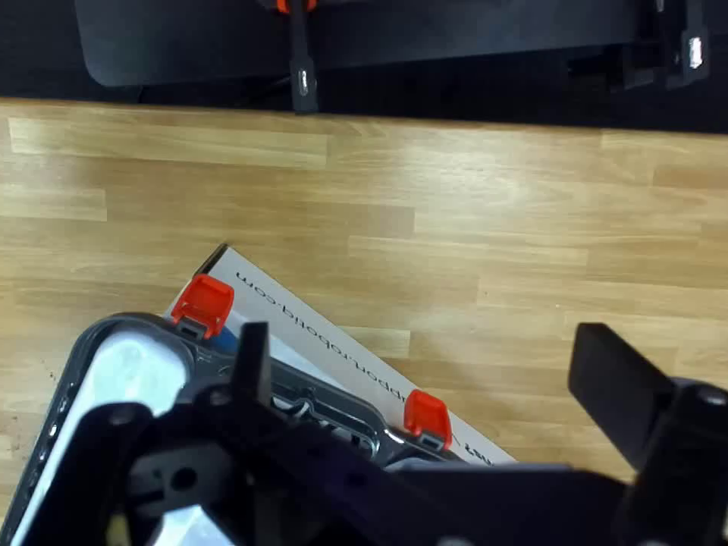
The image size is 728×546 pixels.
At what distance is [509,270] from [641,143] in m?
0.140

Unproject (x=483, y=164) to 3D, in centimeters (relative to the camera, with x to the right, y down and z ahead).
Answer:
(9.5, -8.8, 45.9)

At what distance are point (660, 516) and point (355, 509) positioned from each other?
0.134 feet

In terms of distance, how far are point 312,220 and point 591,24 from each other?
272 millimetres

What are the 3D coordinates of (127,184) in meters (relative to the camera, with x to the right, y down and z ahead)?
(-0.200, -0.075, 0.456)

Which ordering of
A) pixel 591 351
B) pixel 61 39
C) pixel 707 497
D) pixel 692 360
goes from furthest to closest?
pixel 61 39 → pixel 692 360 → pixel 591 351 → pixel 707 497

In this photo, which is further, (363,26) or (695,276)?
(695,276)

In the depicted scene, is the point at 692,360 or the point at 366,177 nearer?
the point at 366,177

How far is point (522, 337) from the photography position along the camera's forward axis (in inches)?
19.79

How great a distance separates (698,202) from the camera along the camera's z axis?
18.71 inches

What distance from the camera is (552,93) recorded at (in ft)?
4.115

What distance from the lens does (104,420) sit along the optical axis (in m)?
0.100

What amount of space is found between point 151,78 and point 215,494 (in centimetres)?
46.2

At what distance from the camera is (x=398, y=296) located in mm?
489

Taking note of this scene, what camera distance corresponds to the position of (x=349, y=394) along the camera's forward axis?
0.351m

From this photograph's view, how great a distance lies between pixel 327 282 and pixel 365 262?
0.038 metres

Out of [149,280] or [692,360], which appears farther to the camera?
[692,360]

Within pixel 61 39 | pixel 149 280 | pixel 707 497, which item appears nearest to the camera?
pixel 707 497

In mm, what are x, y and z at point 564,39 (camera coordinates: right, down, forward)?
(161, -189, 465)

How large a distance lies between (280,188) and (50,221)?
0.203 meters

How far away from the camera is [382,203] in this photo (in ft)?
1.528

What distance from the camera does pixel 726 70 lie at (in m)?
1.254

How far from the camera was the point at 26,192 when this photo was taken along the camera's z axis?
455mm
